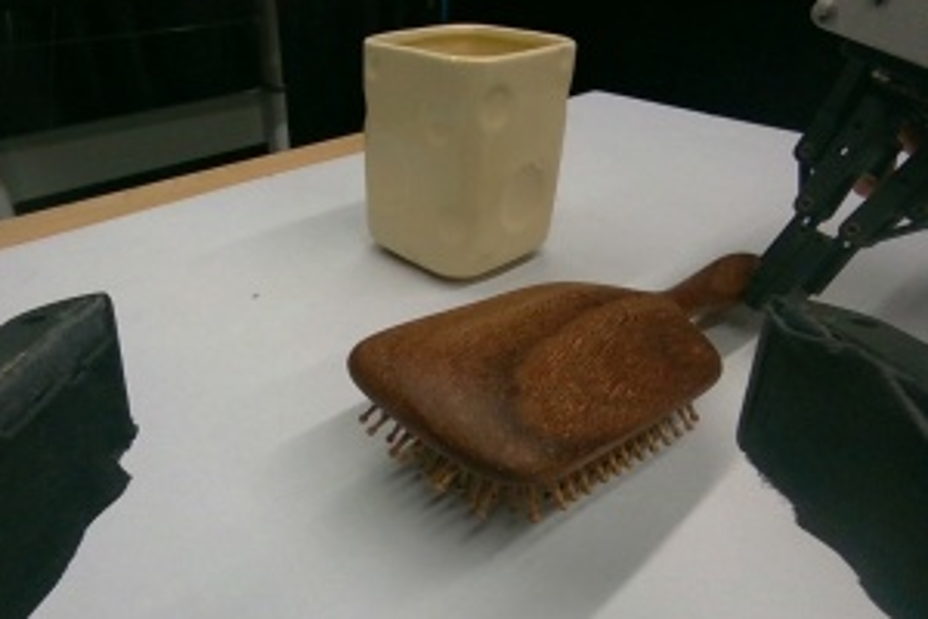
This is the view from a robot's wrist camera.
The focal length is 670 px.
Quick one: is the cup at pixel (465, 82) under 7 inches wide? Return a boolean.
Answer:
true
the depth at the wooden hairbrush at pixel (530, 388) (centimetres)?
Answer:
20.1
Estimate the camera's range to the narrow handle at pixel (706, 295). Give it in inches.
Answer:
11.3
